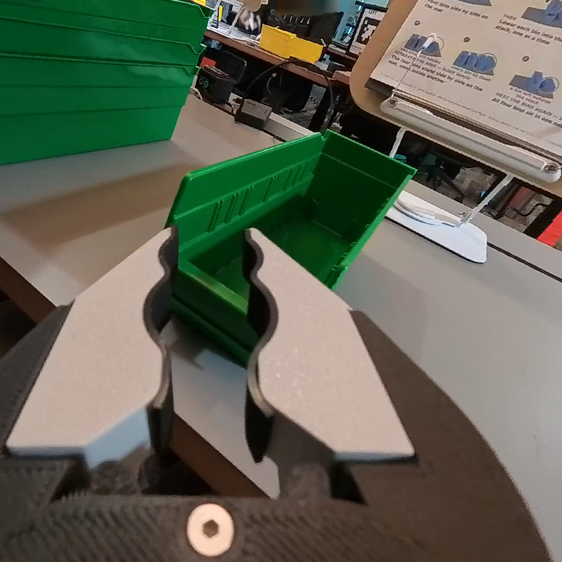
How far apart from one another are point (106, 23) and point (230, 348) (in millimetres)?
318

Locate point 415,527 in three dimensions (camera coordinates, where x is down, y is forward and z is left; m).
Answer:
(0.034, 0.060, -0.018)

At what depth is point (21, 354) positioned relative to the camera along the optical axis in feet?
0.24

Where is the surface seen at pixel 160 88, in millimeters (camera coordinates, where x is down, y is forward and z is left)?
(-236, 437, 148)

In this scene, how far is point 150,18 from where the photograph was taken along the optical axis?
362mm

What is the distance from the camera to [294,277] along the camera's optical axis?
0.350ft

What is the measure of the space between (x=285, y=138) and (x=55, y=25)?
502mm

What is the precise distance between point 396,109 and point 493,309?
0.882 feet

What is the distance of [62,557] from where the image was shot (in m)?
0.04

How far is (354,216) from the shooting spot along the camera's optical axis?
18.22 inches

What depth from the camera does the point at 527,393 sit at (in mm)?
373

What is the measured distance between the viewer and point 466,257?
0.57 meters

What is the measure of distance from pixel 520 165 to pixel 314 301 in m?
0.49

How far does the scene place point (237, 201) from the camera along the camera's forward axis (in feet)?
0.94

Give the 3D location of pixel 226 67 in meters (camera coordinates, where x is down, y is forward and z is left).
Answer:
(-0.457, 0.791, 0.120)

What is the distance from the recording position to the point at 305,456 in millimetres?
71
